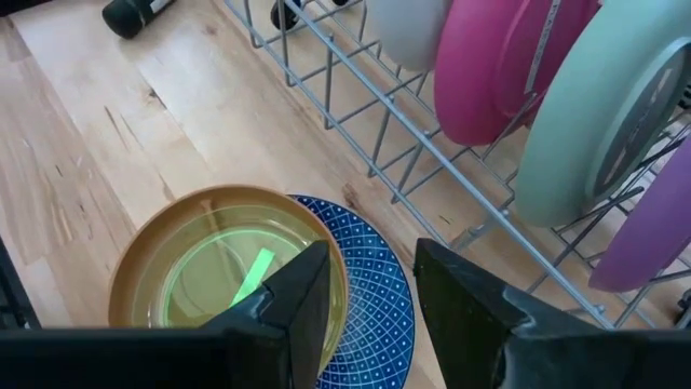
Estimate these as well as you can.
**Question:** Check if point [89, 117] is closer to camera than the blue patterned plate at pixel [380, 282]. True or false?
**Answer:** false

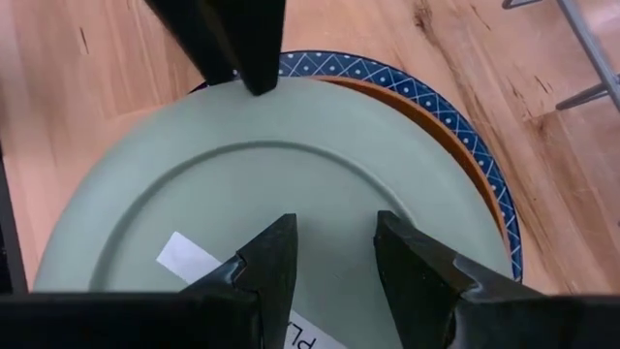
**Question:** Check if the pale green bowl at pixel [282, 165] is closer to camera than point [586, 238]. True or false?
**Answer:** true

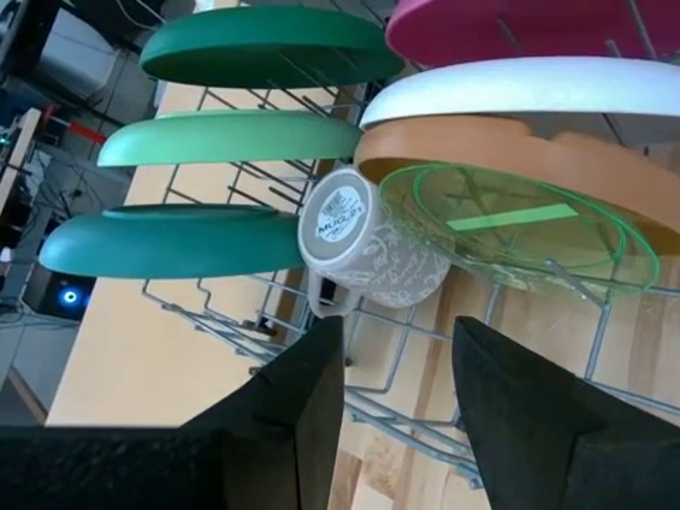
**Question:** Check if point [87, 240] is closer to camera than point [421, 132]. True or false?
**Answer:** false

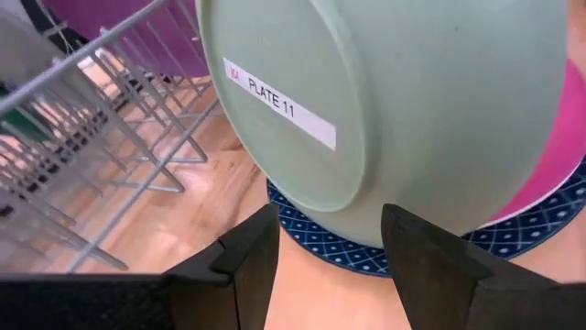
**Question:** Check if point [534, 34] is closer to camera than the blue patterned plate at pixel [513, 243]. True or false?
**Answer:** true

